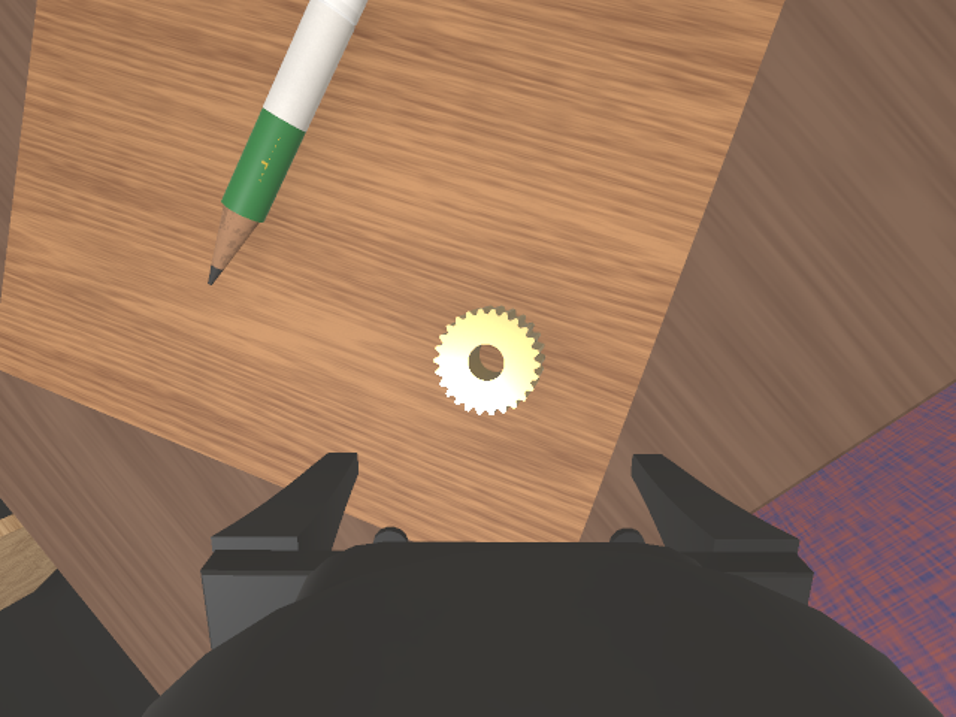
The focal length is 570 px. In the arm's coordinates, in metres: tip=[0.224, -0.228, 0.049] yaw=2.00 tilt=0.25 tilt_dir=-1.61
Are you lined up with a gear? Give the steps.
Gear: pixel (471, 369)
Spot straight below the gripper: (539, 385)
Gap right in the picture ≈ -0.024 m
Gap up in the picture ≈ 0.009 m
Picture right, in the arm's axes = (cos(yaw), sin(yaw)) = (cos(2.00), sin(2.00)) = (-0.416, 0.909)
Picture up, in the arm's axes = (-sin(yaw), cos(yaw)) = (-0.909, -0.416)
Move = gap right * picture right + gap up * picture up = -0.024 * (-0.416, 0.909) + 0.009 * (-0.909, -0.416) = (0.002, -0.026) m
New position = tip + move = (0.224, -0.228) + (0.002, -0.026) = (0.226, -0.254) m
Distance to move = sqrt(0.002^2 + (-0.026)^2) = 0.026 m
Lined up (within 0.02 m)? 0.026 >= 0.02, so no
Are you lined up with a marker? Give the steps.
Marker: pixel (283, 123)
Spot straight below the gripper: (539, 385)
Gap right in the picture ≈ -0.096 m
Gap up in the picture ≈ 0.099 m
Picture right, in the arm's axes = (cos(yaw), sin(yaw)) = (cos(2.00), sin(2.00)) = (-0.416, 0.909)
Picture up, in the arm's axes = (-sin(yaw), cos(yaw)) = (-0.909, -0.416)
Move = gap right * picture right + gap up * picture up = -0.096 * (-0.416, 0.909) + 0.099 * (-0.909, -0.416) = (-0.050, -0.128) m
New position = tip + move = (0.224, -0.228) + (-0.050, -0.128) = (0.174, -0.356) m
Distance to move = sqrt((-0.050)^2 + (-0.128)^2) = 0.137 m
Lined up (within 0.02 m)? 0.137 >= 0.02, so no
